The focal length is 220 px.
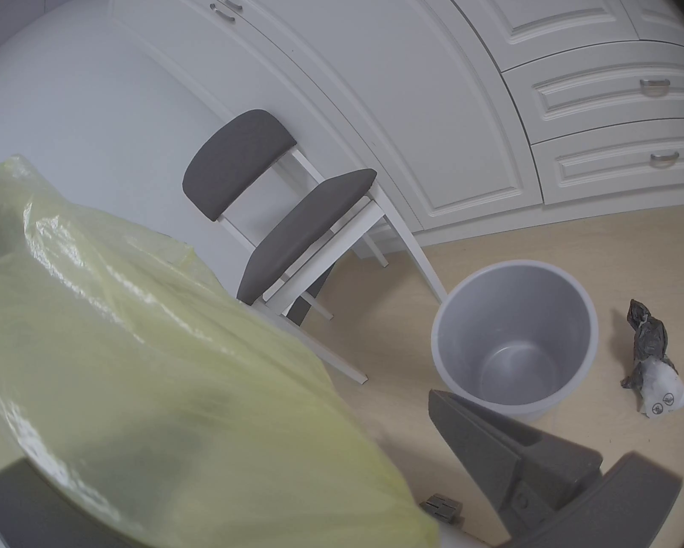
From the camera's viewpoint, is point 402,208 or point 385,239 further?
point 385,239

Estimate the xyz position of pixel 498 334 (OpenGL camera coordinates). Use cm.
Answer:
(32.7, -12.1, -39.9)

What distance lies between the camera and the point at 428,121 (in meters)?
0.49

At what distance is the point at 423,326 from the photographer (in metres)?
0.62

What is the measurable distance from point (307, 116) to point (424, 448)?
3.053 feet

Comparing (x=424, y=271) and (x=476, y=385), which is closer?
(x=476, y=385)

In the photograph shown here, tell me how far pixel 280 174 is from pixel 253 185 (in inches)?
8.84

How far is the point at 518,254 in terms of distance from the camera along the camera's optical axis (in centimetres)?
55.2

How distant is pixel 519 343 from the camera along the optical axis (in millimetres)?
392

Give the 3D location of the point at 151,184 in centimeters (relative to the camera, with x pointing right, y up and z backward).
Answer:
(-77.2, 38.1, -68.0)

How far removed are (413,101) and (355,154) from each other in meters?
0.24

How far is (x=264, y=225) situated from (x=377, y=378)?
32.54 inches

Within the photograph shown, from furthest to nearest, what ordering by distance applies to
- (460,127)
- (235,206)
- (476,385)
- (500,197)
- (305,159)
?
1. (235,206)
2. (305,159)
3. (500,197)
4. (460,127)
5. (476,385)

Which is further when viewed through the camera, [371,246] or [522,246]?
[371,246]

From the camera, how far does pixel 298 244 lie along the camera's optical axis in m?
0.40

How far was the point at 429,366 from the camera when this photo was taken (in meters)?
0.52

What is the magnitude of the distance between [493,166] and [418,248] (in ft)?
1.04

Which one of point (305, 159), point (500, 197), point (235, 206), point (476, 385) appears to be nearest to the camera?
point (476, 385)

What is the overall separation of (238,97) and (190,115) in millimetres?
432

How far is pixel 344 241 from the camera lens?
0.45m

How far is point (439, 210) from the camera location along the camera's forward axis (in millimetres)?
693

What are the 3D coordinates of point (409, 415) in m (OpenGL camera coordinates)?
(0.168, -0.337, -0.463)

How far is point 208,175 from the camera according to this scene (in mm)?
603
